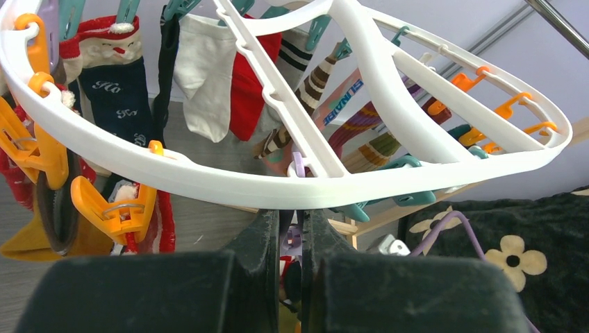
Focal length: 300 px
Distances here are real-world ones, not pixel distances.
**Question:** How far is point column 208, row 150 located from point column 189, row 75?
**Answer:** 265 millimetres or so.

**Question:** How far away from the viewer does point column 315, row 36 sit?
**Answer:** Its depth is about 435 millimetres.

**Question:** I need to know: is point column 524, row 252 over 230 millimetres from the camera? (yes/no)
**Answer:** Yes

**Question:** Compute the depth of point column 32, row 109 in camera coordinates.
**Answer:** Close to 110 millimetres.

